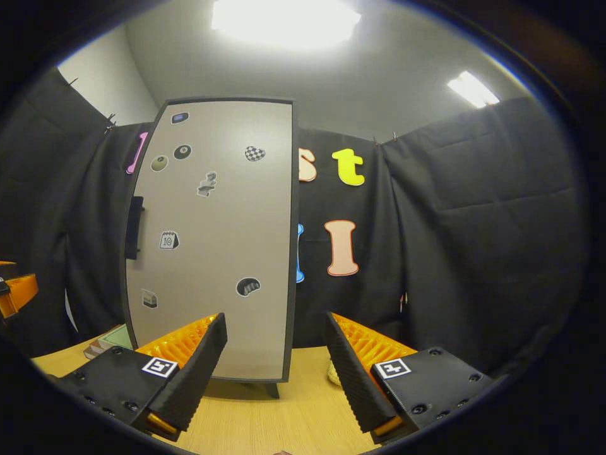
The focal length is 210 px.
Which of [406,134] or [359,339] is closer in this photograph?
[359,339]

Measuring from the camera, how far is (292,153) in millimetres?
422

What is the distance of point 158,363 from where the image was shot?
5.3cm

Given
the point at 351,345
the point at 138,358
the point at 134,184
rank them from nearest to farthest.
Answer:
the point at 138,358 < the point at 351,345 < the point at 134,184

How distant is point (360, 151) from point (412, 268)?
0.811m

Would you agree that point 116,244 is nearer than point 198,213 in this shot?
No

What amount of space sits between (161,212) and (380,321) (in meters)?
1.044

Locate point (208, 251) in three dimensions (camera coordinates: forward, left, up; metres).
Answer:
(0.358, 0.180, -0.053)

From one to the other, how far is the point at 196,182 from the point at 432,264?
91.9 cm

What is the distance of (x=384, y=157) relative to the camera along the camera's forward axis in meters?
1.097

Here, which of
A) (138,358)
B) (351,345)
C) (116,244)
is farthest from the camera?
(116,244)

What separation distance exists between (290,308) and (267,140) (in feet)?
1.355

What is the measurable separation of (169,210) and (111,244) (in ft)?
2.577

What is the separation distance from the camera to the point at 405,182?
0.936 m

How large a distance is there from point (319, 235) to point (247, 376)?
78.5 cm

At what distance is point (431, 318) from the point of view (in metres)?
0.669

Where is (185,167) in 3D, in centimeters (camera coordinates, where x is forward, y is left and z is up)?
(36.8, 24.8, 15.1)

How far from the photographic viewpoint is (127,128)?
809 millimetres

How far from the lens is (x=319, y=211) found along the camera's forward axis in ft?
3.382

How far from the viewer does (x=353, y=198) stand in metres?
1.068

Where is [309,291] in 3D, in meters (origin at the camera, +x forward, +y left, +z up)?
(0.976, -0.039, -0.360)

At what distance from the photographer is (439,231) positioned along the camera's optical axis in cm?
74.6

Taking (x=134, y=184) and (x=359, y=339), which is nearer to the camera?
(x=359, y=339)
